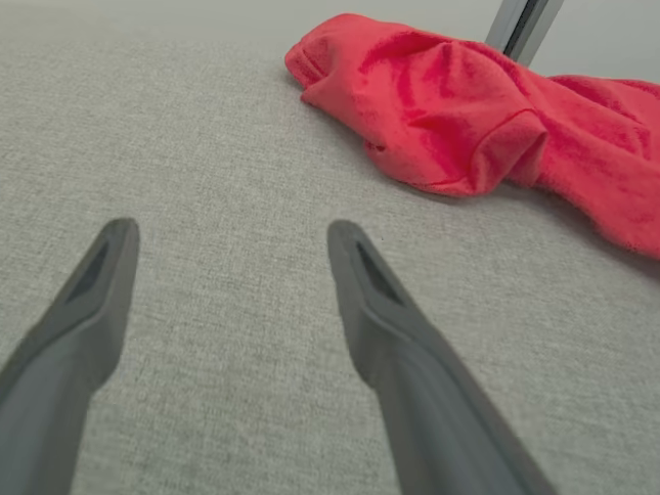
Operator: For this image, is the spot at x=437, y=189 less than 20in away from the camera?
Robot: yep
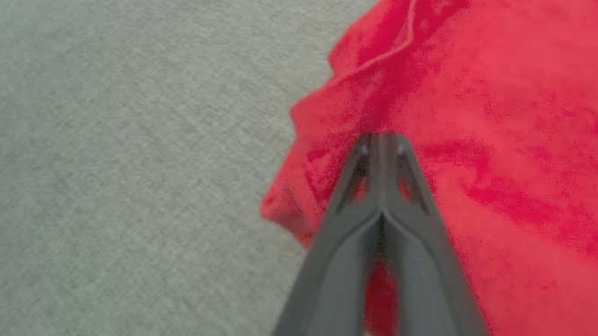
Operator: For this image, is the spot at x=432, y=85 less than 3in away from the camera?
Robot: nope
